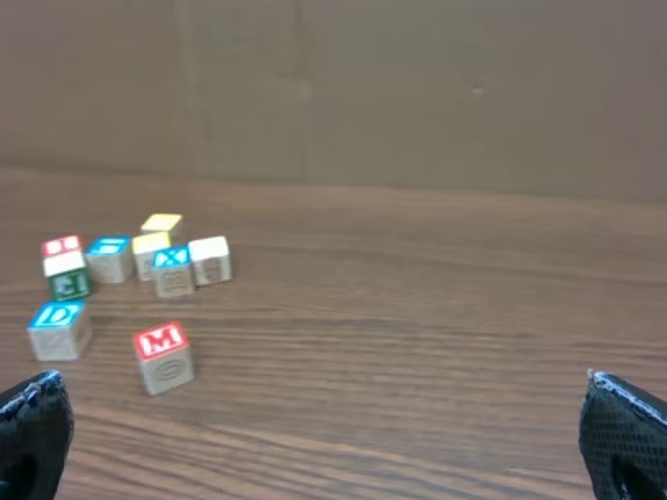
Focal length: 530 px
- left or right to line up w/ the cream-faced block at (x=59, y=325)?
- left
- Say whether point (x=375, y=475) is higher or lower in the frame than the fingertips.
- lower
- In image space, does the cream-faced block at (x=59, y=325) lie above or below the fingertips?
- above
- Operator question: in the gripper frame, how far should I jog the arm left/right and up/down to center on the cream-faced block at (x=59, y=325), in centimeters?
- left 18.4 centimeters, down 15.5 centimeters
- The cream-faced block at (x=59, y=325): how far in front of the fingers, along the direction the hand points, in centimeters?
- 22.6 centimeters
